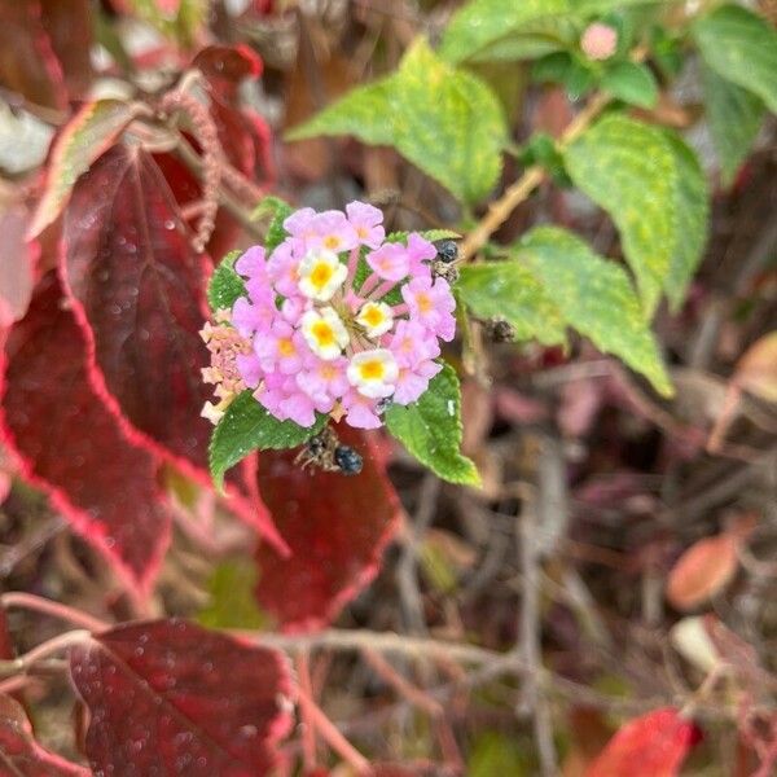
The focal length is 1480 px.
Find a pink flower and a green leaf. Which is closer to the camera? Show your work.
Pink flower: pixel (431, 306), depth ≈ 18.1 cm
Green leaf: pixel (425, 122), depth ≈ 24.4 cm
Depths: 18.1 < 24.4
Closer: pink flower
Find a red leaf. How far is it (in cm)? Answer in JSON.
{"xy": [139, 301], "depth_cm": 22.3}
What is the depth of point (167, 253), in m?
0.224
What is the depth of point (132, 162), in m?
0.224
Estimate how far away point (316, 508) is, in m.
0.245
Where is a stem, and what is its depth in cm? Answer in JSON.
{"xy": [526, 184], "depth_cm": 25.6}
